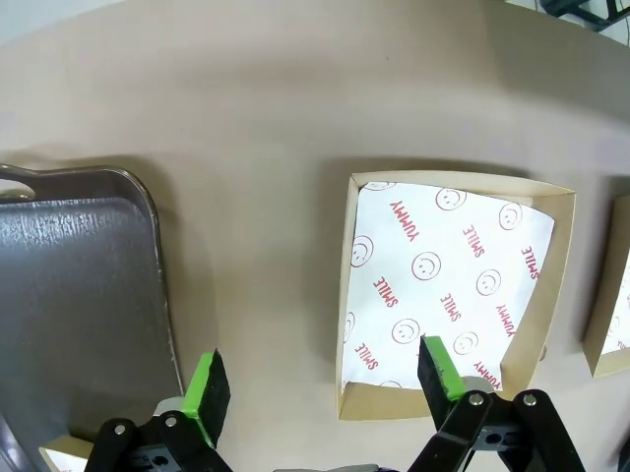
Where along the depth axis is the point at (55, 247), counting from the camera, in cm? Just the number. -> 19.2
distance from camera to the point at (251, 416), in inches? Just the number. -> 9.0
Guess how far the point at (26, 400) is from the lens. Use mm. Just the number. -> 229
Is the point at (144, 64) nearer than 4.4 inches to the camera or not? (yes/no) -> No.
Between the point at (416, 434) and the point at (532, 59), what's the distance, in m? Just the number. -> 0.273
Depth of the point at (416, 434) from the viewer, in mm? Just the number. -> 237
